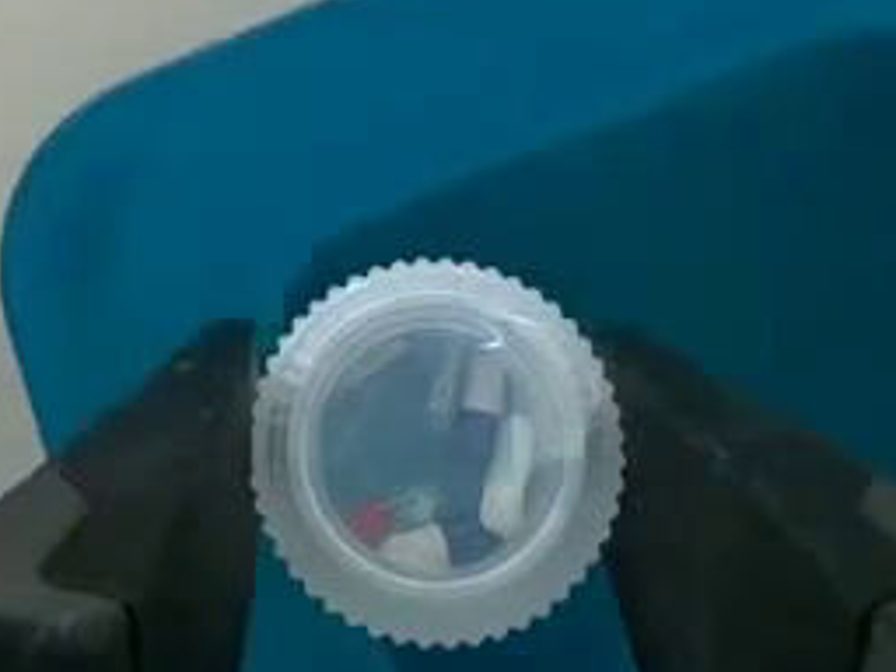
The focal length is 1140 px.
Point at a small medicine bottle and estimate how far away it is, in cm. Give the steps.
Position in the image: (439, 453)
Edges: (439, 260), (439, 645)
Size in pixels = 645 − 260 = 385 px
Actual size ≈ 3.2 cm
Depth = focal length × actual size ÷ size in pixels = 1140 × 3.2 ÷ 385 = 9.5 cm
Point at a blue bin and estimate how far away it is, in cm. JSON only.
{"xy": [838, 166], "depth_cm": 16.0}
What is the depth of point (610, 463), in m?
0.093
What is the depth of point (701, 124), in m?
0.165
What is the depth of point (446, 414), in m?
0.096
